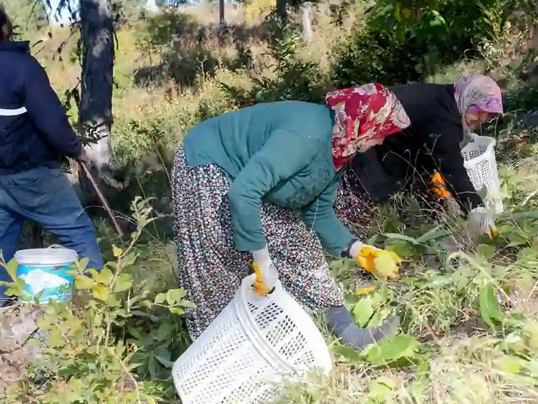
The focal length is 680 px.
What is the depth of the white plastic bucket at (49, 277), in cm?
311.7
